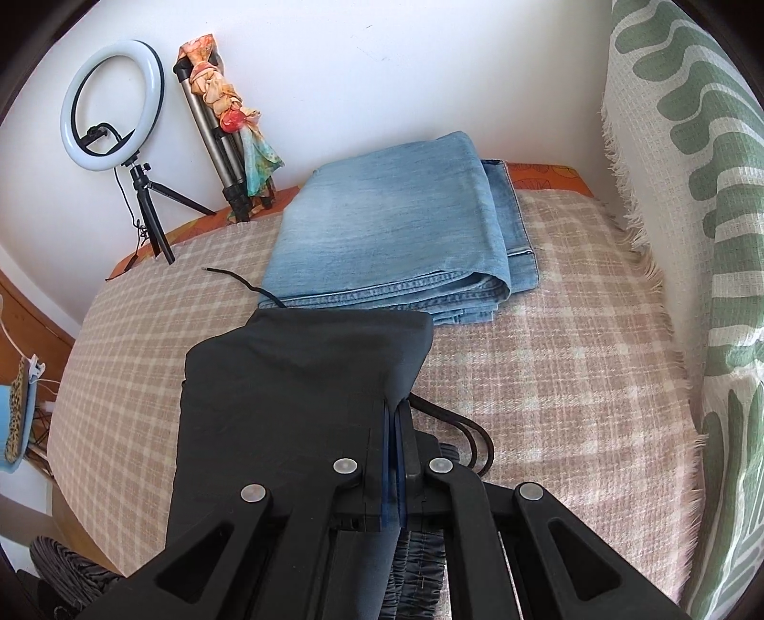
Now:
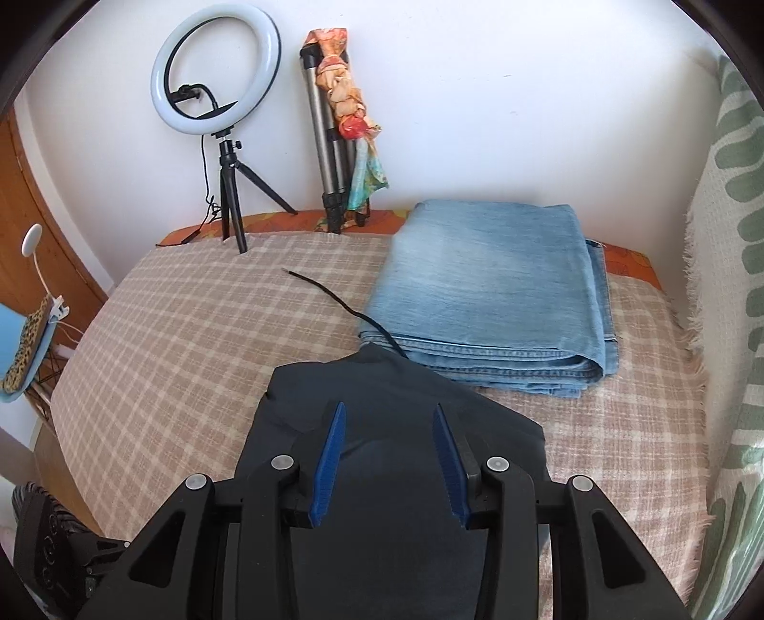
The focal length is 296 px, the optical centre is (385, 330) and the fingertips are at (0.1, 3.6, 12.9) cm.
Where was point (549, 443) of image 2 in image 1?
[463, 376]
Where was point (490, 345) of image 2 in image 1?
[373, 284]
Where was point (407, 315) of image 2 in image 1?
[294, 277]
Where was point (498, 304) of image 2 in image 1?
[385, 243]
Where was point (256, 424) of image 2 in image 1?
[182, 412]
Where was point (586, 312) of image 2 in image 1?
[480, 227]
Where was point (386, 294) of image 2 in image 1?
[276, 263]
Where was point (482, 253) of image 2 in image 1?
[369, 200]
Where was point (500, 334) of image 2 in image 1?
[385, 271]
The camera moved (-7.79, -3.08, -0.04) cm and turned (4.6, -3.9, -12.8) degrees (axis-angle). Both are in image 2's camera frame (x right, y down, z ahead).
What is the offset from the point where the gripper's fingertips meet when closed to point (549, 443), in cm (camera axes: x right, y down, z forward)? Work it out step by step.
Match in image 1: (463, 376)
Lens distortion: too large to triangulate
Depth ≈ 21.4 cm
Right of the camera ≈ 14.2 cm
Down from the camera ≈ 9.8 cm
From the fingertips = (right, down, depth) − fingertips = (14.2, 9.8, 21.4) − (0.1, 3.6, 12.9) = (14.1, 6.2, 8.5) cm
Would the fingertips close on that exact spot? no
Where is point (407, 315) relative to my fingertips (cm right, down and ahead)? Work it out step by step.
Match in image 1: (294, 277)
Lens distortion: small
With the camera's turn undone = (294, 277) rotated by (-4.6, 3.9, 12.8) degrees = (327, 286)
Disparity in x = 327 − 407 = -80 px
Pixels from centre = 327 − 385 = -58 px
Depth = (focal length × move right − pixels from centre × move ahead) ÷ disparity = (296 × (-7.79) − (-58) × (-0.04)) ÷ (-80) = (-2305.84 − 2.32) ÷ (-80) = -2308.16 ÷ (-80) = 28.9 cm
Right of the camera = (x − centre x) × depth ÷ focal length = (407 − 385) × 28.9 ÷ 296 = 2.1 cm
Down from the camera = (y − centre y) × depth ÷ focal length = (315 − 330) × 28.9 ÷ 296 = -1.5 cm
From the fingertips = (right, down, depth) − fingertips = (2.1, -1.5, 28.9) − (0.1, 3.6, 12.9) = (2.0, -5.1, 16.0) cm
Would the fingertips close on that exact spot? no
